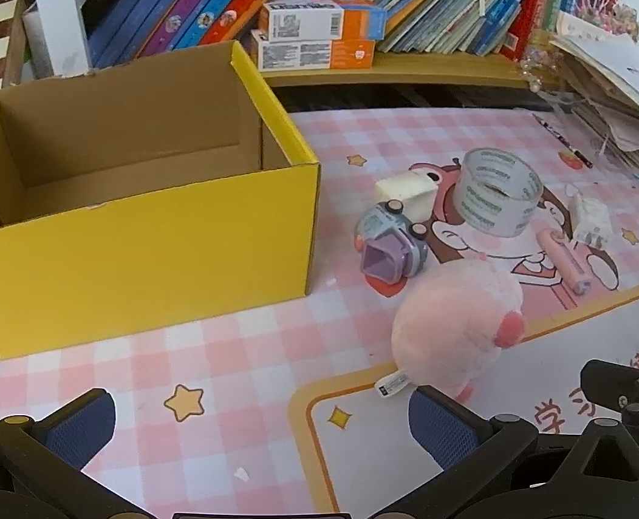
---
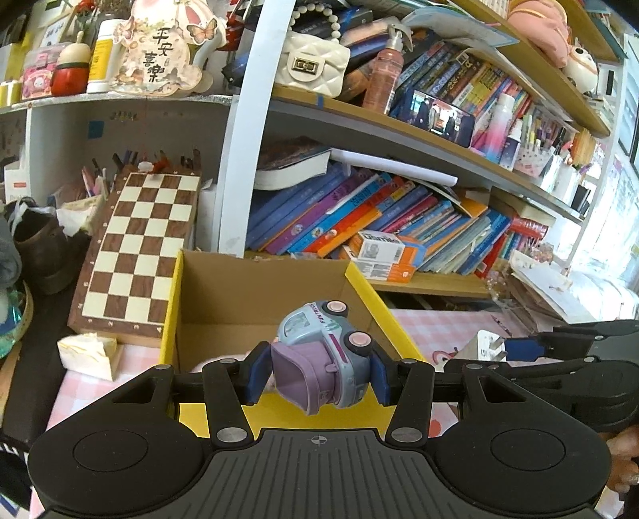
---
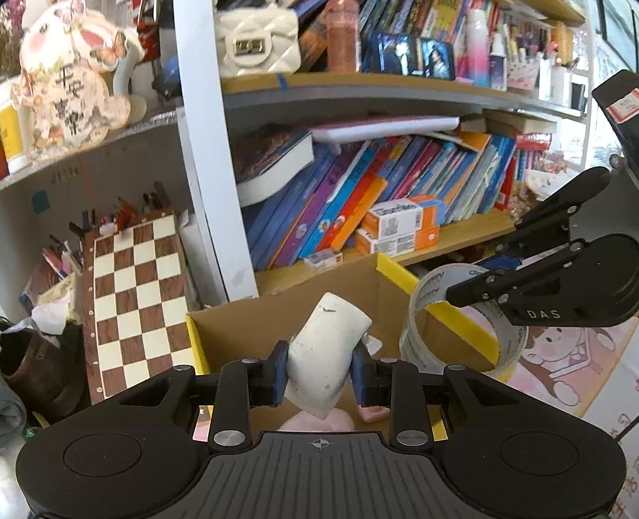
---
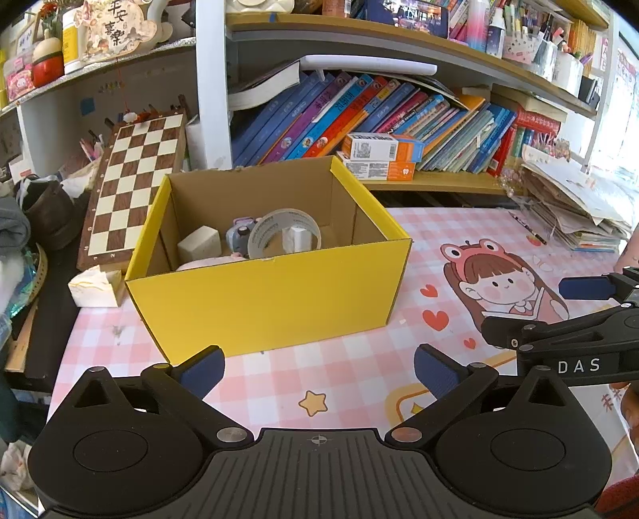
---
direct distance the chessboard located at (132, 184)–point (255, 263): 30 cm
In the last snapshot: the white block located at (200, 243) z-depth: 35 cm
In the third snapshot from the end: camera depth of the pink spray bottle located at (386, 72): 36 cm
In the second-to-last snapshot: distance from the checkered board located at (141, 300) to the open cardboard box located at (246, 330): 13 cm
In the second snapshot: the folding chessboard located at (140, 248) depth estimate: 34 cm
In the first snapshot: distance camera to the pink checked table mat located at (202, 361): 29 cm
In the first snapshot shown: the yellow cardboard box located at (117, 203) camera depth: 22 cm
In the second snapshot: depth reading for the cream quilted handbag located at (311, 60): 32 cm
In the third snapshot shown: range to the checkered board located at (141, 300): 32 cm
